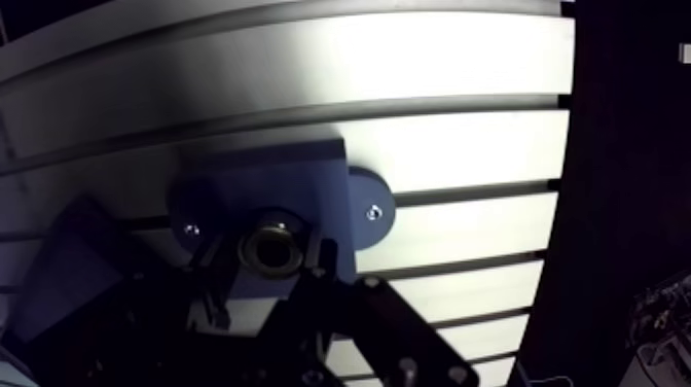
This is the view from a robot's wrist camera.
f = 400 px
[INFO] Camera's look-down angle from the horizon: 63°
